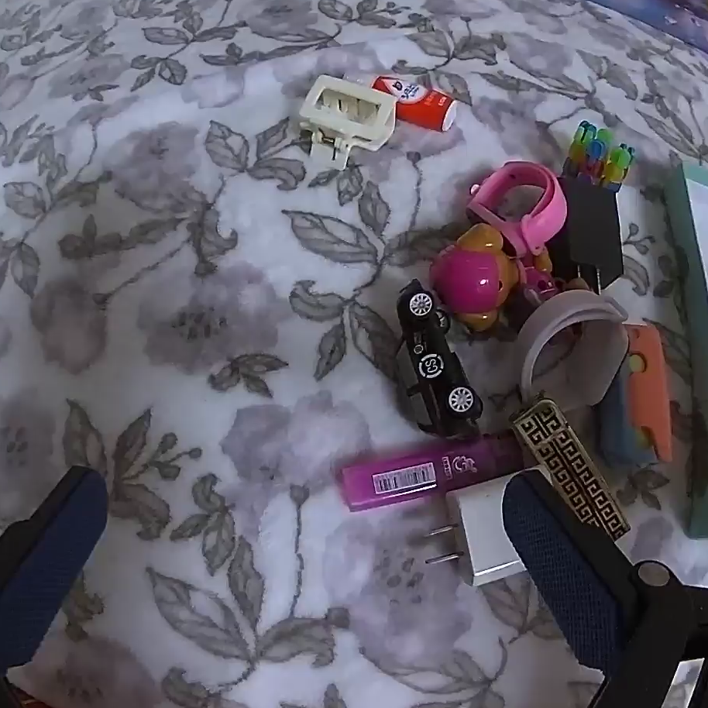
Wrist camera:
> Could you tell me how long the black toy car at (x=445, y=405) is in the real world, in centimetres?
6.6 centimetres
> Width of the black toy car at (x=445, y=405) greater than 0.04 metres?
nope
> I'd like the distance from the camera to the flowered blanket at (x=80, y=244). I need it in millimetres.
257 millimetres
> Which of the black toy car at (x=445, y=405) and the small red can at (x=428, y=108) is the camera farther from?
the small red can
